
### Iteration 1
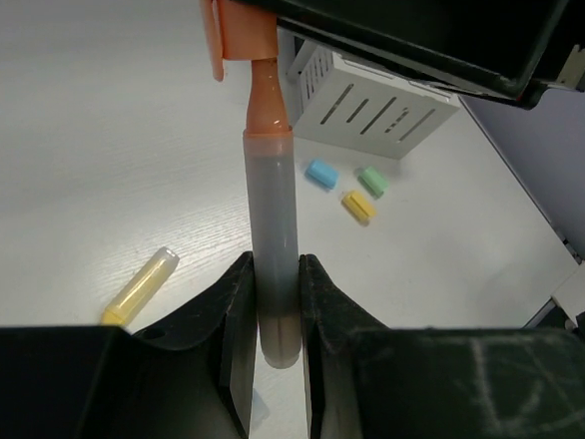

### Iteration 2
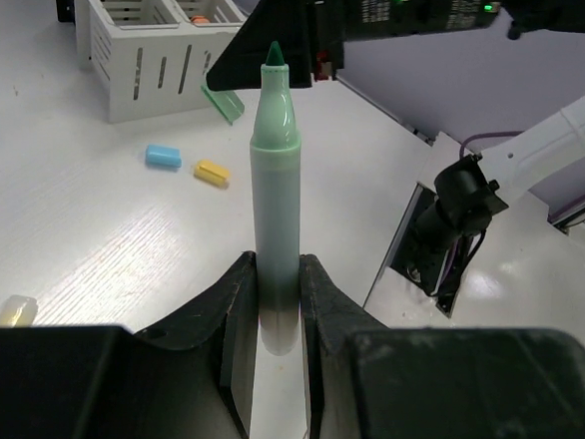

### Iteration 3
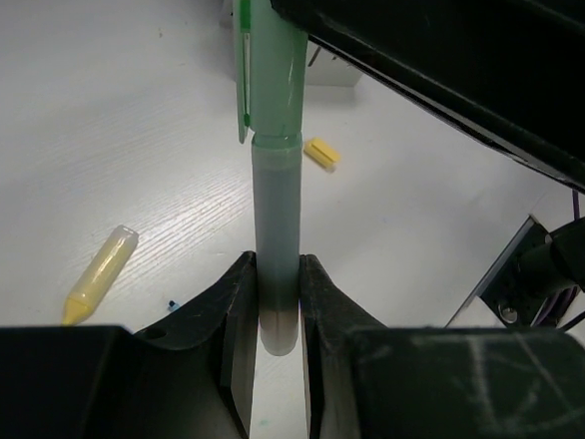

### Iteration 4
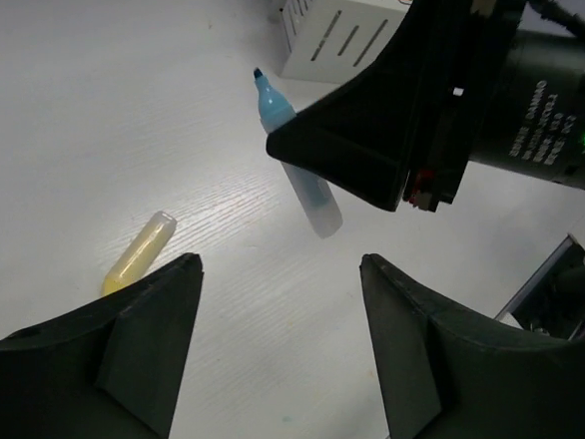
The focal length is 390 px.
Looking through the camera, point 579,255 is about 57.0 cm away.
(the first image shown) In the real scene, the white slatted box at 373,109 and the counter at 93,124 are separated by 32.7 cm, point to point.
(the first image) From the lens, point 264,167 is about 10.7 cm away.
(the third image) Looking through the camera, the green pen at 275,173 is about 10.5 cm away.
